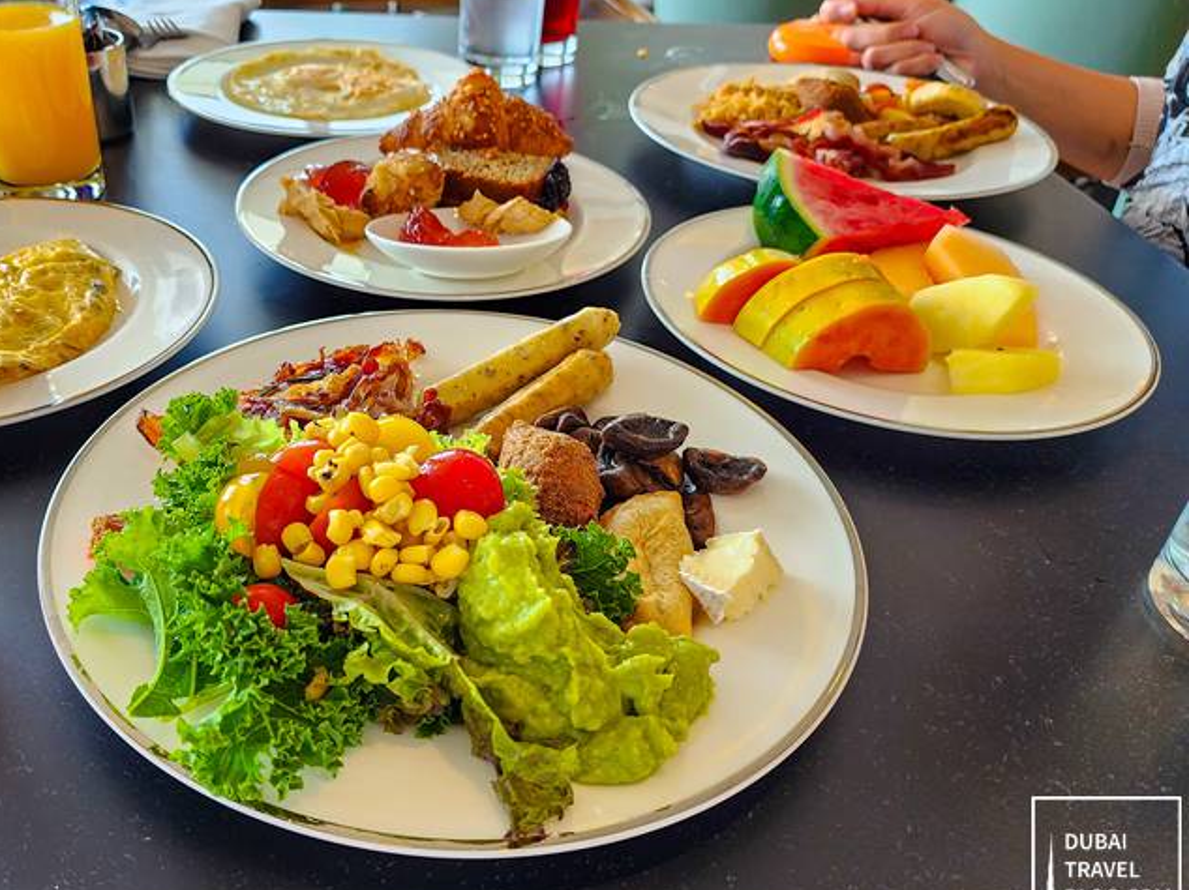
**Which one is closer to the lens, the white plate at x=443, y=771 or the watermelon slice at x=837, y=210, in this image?**
white plate

**what is distance between the watermelon slice at x=837, y=210 and the plate of omelette at x=12, y=308
Give it in centimeters.**
41.0

**How long would the small white bowl at x=466, y=253 be if I held it up to a ruler? Give it in centimeters.**
9.4

**How long is the white plate at x=443, y=771 from one end to the other? Give it in centimeters.**
28.0

